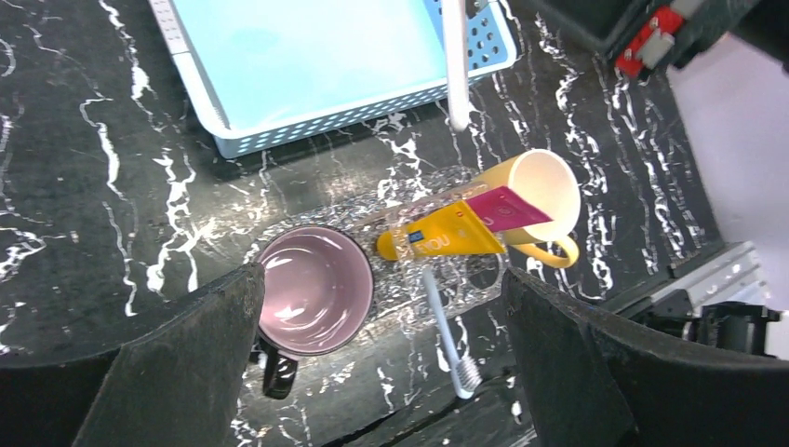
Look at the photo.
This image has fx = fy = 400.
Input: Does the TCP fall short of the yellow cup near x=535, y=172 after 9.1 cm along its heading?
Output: yes
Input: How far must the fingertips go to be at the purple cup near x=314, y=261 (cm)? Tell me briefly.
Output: Close to 19.6 cm.
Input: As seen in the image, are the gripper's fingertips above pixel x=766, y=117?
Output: No.
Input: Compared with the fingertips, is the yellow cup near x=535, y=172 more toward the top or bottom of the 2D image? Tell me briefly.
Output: The yellow cup near x=535, y=172 is closer to the top edge than the fingertips.
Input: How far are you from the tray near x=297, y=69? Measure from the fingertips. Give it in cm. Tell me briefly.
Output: approx 30.0 cm
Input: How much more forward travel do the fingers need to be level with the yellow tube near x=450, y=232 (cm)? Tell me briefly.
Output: Something like 9.6 cm.
